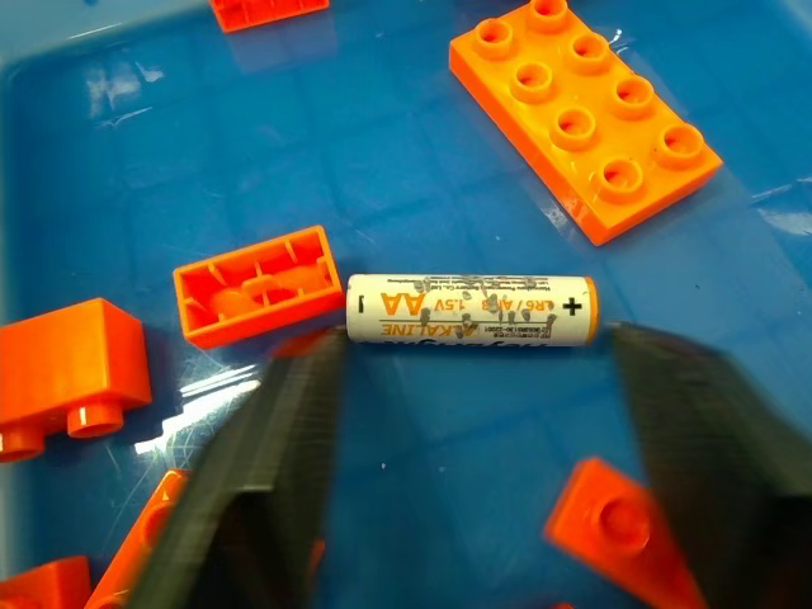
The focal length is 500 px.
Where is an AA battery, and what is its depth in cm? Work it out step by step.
Pixel: (470, 310)
Endpoints: (345, 308), (599, 311)
Size in the image = √((599 - 345)² + (311 - 308)²) = 254 px
Actual size ≈ 5.1 cm
Depth = focal length × actual size / size in the image = 500 × 5.1 / 254 = 10.0 cm
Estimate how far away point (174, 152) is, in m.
0.13
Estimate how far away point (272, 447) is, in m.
0.06
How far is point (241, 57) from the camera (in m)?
0.14
